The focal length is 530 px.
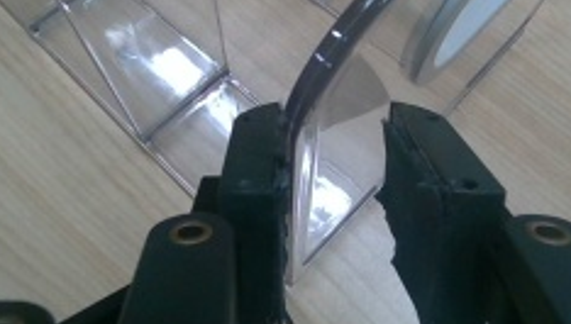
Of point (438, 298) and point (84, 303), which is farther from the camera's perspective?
point (84, 303)

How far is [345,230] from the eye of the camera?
19.8 cm

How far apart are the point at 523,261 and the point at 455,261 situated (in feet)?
0.042

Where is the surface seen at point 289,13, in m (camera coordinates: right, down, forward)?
(0.002, -0.067, 0.235)

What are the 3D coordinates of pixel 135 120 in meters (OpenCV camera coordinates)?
(-0.061, -0.017, 0.217)

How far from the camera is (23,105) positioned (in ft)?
0.723

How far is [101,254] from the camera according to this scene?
197mm

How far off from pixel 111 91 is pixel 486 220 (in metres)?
0.182

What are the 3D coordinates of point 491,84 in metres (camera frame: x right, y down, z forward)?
(0.087, -0.033, 0.220)

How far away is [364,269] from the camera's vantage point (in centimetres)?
19.3

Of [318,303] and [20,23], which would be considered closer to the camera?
[318,303]

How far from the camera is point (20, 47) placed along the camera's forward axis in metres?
0.231

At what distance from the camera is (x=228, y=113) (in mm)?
217

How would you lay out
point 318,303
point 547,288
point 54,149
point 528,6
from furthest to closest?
point 528,6 → point 54,149 → point 318,303 → point 547,288

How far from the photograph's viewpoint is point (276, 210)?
7.8cm

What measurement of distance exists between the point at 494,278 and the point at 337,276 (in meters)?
0.119

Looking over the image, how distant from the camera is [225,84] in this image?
0.222 m

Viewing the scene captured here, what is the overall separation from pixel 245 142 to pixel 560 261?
0.050 meters

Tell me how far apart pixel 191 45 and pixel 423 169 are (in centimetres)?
16.8

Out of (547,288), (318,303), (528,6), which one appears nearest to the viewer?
(547,288)

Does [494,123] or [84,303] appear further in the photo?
[494,123]

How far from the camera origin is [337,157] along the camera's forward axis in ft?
0.685

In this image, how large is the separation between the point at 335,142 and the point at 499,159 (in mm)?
64
